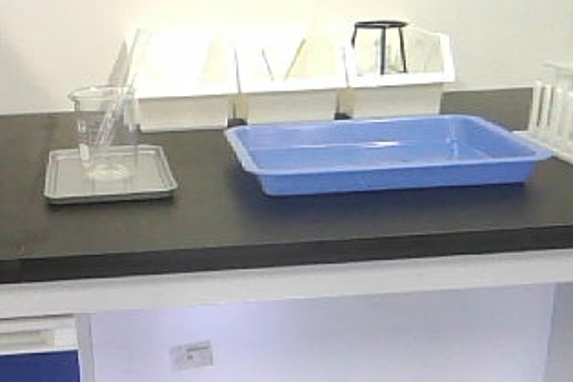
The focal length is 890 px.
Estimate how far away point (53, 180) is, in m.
1.043
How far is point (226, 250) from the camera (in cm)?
82.1
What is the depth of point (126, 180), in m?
1.027
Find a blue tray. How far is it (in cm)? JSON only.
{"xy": [313, 155], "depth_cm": 113.6}
